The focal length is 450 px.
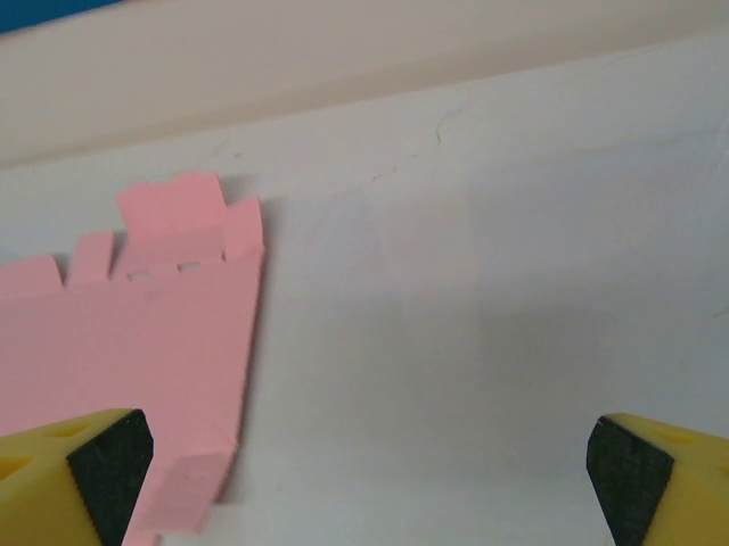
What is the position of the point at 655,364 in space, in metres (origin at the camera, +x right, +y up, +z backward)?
(0.145, -0.045, -0.219)

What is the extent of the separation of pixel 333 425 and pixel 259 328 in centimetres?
8.8

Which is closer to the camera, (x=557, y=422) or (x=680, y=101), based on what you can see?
(x=557, y=422)

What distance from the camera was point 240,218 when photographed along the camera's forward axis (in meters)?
0.356

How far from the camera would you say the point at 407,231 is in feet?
1.029

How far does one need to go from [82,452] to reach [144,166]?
444mm

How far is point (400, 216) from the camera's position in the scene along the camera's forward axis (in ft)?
1.063

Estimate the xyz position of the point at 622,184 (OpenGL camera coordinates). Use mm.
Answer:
(171, 58, -292)

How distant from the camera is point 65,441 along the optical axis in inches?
2.92

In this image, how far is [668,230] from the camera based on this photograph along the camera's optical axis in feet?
0.864

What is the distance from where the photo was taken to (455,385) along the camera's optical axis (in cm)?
23.8

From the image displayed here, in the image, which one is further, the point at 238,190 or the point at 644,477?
the point at 238,190

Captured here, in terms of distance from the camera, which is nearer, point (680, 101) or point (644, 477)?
point (644, 477)

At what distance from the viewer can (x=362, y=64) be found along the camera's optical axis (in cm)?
41.8

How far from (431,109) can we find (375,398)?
0.873ft

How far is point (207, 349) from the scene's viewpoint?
29.3 cm

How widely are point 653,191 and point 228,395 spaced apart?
295 millimetres
